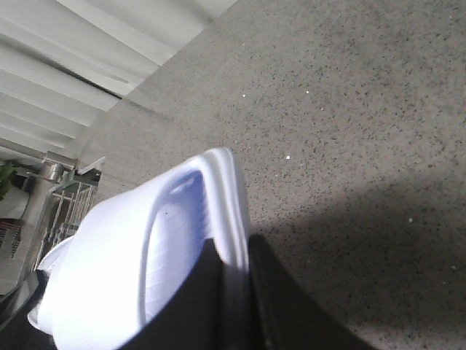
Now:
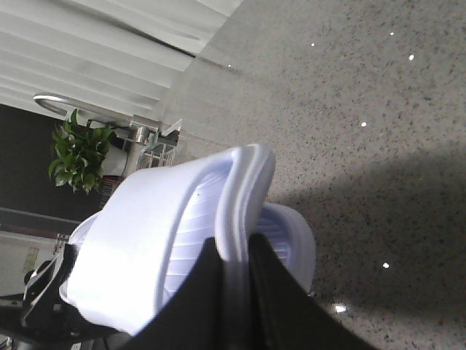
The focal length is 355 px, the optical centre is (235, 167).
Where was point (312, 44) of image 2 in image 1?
[243, 95]
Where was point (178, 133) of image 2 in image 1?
[97, 171]
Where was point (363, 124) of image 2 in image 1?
[288, 157]
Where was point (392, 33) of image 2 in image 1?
[307, 92]
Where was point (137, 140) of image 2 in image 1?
[50, 177]
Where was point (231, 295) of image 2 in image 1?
on the gripper
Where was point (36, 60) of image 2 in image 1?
out of view
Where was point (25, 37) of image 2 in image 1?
out of view
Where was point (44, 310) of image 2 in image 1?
moved
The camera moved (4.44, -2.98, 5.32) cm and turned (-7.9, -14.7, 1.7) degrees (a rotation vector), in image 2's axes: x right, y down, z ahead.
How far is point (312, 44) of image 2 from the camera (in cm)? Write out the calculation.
Match in image 1: (243, 95)
Lens distortion: small
Corrected for the turn = (243, 95) rotated by (7.9, 14.7, -1.7) degrees = (336, 36)
Disparity in x = 336 - 312 = 24 px
Pixels from centre = 336 - 235 = 101 px
Depth = (focal length × move right - pixels from centre × move ahead) / disparity = (355 × 4.44 - 101 × 5.32) / 24 = (1576.2 - 537.32) / 24 = 1038.88 / 24 = 43.3 cm
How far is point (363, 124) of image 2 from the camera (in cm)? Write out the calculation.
Match in image 1: (288, 157)
Lens distortion: small
Corrected for the turn = (288, 157) rotated by (7.9, 14.7, -1.7) degrees = (388, 101)
Disparity in x = 388 - 363 = 25 px
Pixels from centre = 388 - 235 = 153 px
Depth = (focal length × move right - pixels from centre × move ahead) / disparity = (355 × 4.44 - 153 × 5.32) / 25 = (1576.2 - 813.96) / 25 = 762.24 / 25 = 30.5 cm
